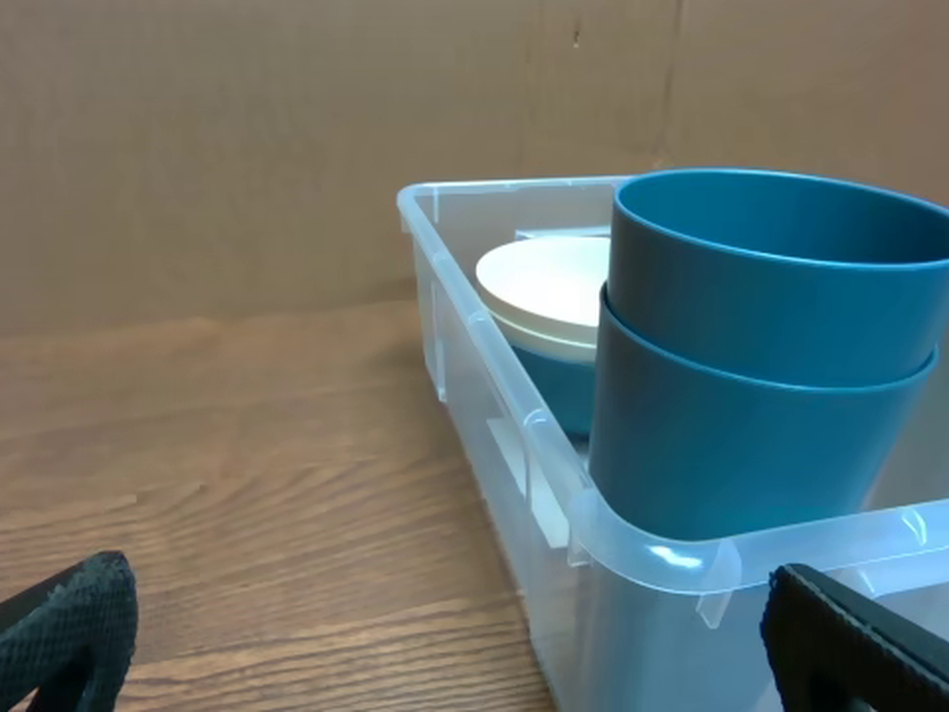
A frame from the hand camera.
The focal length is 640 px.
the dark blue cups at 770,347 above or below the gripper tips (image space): above
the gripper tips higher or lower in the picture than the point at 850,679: higher
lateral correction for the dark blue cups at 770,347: 7.3cm right
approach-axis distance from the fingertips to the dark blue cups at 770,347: 6.2cm
